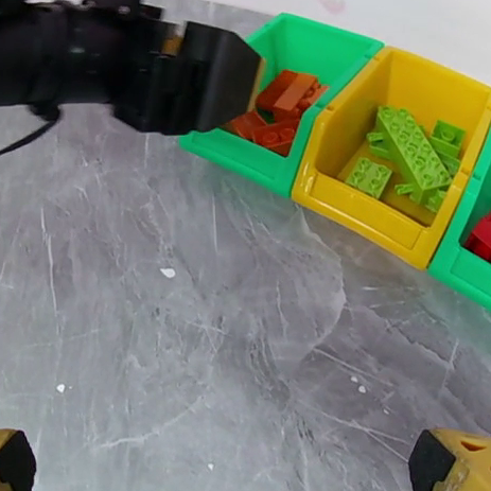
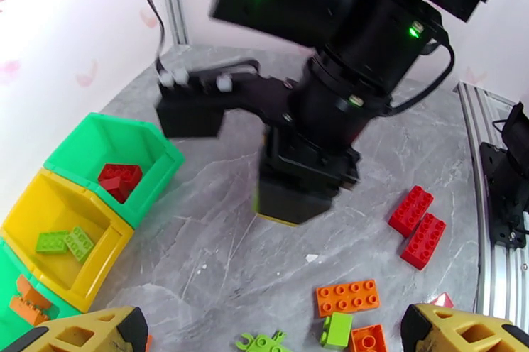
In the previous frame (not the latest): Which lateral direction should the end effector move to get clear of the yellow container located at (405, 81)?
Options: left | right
left

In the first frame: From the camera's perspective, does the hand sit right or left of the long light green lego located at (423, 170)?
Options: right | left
left

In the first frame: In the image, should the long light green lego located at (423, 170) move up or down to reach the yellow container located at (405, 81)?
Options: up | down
up

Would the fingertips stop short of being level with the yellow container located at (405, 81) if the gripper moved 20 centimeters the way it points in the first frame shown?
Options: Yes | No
Yes

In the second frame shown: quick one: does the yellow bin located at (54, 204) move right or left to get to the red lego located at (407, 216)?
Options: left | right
right

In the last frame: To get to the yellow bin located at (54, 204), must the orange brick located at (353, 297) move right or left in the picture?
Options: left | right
left

